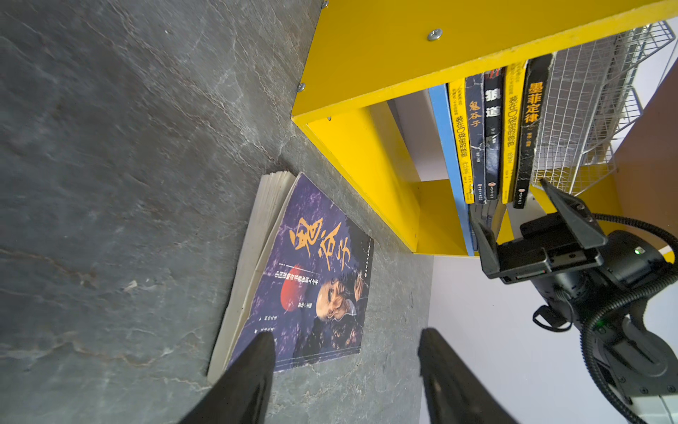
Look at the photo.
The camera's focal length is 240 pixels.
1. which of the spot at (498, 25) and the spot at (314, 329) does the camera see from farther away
The spot at (314, 329)
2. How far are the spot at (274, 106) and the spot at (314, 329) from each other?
209 mm
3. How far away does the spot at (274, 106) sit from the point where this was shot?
225 mm
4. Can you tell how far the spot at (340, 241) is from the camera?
276 mm
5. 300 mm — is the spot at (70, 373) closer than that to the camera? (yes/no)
Yes
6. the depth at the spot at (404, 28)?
203 mm
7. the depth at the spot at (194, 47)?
164 mm
